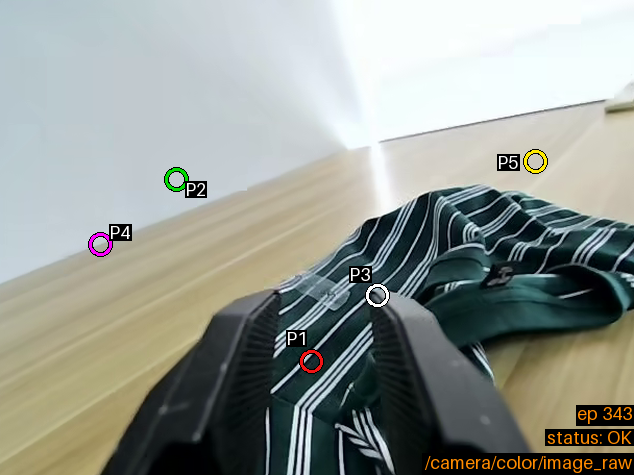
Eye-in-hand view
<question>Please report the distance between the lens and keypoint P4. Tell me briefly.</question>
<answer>Maybe 61.4 cm.</answer>
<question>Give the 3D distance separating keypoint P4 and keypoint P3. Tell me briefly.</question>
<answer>Around 68.1 cm.</answer>
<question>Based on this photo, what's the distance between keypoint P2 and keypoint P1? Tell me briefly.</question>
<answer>Around 61.6 cm.</answer>
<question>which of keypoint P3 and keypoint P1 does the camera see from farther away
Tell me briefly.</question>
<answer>Farther: keypoint P1</answer>
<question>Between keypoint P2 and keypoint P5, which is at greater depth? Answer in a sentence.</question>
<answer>That would be keypoint P2.</answer>
